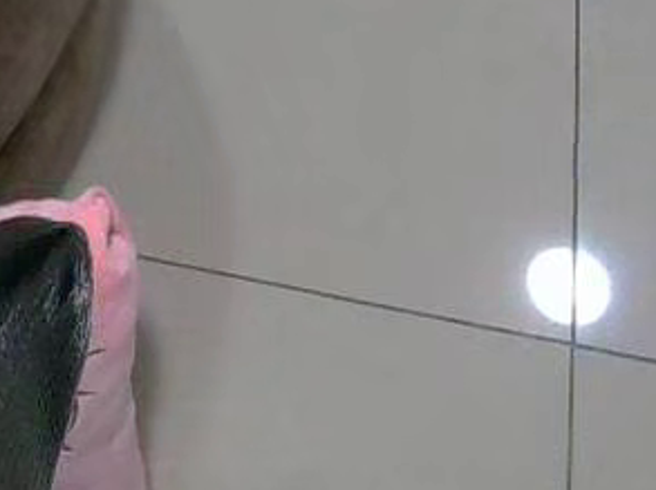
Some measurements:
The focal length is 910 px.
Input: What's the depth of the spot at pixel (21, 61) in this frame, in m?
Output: It's 0.61 m away.
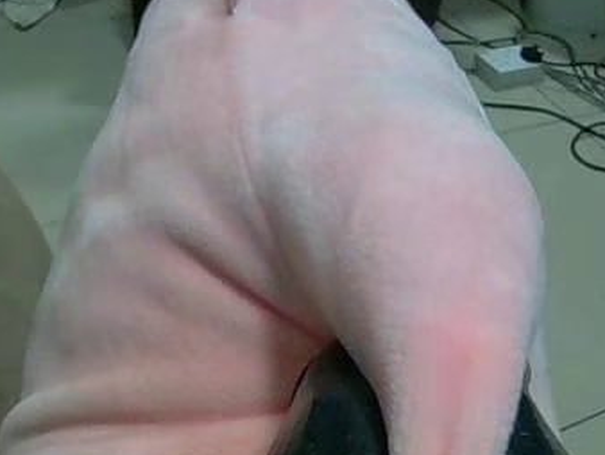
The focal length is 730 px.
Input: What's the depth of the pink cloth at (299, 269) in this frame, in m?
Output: It's 0.10 m away.
